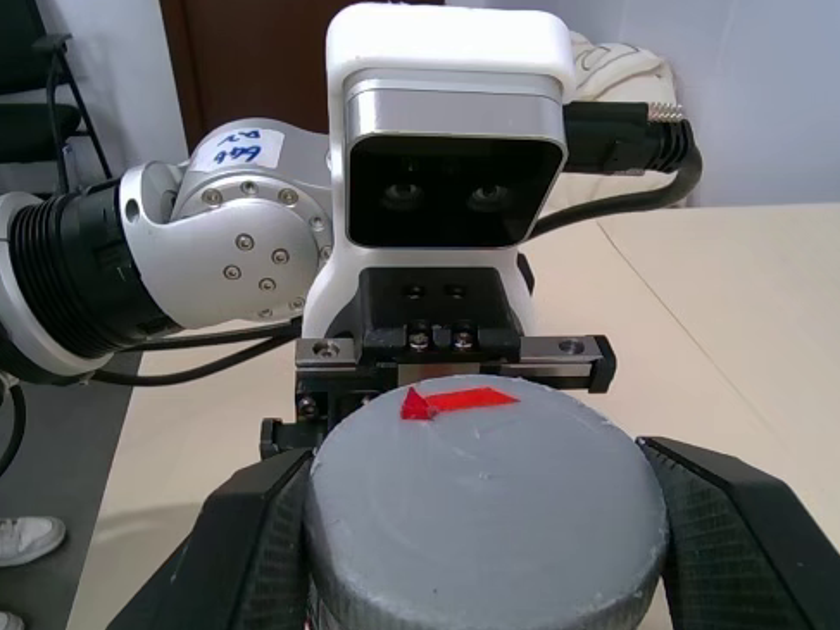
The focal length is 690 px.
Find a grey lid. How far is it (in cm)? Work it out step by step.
Location: (490, 542)
Endpoints: (309, 530), (664, 530)
Size in the image = 664 - 309 = 355 px
Actual size ~ 4.5 cm
Depth = focal length * actual size / size in the image = 690 * 4.5 / 355 = 8.7 cm
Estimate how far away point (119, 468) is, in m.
0.39
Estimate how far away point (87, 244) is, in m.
0.23
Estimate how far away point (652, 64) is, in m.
1.24
